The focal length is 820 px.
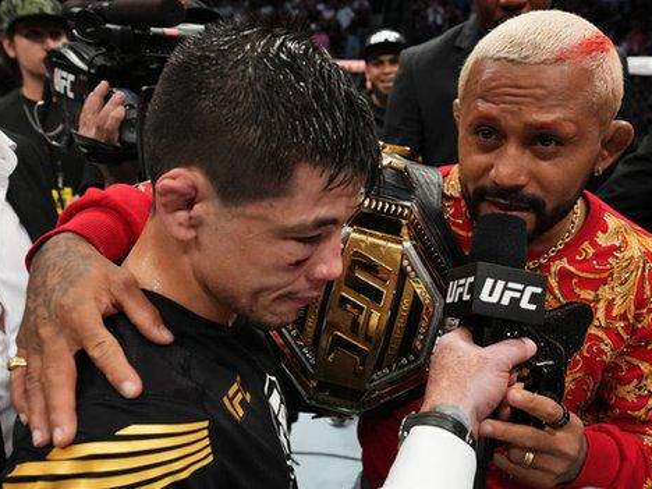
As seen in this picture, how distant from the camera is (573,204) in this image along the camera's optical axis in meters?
1.03

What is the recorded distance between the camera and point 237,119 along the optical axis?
0.78 metres

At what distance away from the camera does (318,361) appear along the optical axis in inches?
38.4

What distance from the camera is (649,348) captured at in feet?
3.35

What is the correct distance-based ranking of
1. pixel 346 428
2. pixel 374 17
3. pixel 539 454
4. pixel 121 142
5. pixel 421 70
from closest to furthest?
pixel 539 454
pixel 121 142
pixel 421 70
pixel 346 428
pixel 374 17

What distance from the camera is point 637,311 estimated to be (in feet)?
3.35

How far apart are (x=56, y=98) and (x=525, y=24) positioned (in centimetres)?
106

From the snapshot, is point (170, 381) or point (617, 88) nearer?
point (170, 381)

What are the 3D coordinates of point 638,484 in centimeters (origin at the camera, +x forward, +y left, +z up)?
(96, -37, -29)

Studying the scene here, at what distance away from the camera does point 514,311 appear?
792 mm

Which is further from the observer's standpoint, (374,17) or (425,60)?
(374,17)

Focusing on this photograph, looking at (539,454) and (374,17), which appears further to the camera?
(374,17)

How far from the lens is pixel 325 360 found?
3.18 ft

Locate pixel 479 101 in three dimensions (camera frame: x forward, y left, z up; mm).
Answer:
(991, -187, 174)

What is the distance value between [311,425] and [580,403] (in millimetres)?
2018

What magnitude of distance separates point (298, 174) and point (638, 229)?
56cm

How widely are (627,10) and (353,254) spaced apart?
8.38m

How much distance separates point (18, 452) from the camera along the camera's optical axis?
751 millimetres

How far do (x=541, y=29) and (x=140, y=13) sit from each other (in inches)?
26.1

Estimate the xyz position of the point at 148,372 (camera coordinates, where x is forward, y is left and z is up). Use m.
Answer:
(0.77, 0.16, -0.12)

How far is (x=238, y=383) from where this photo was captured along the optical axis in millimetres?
838

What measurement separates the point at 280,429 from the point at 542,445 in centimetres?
28

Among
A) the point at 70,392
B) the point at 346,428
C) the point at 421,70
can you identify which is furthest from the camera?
the point at 346,428
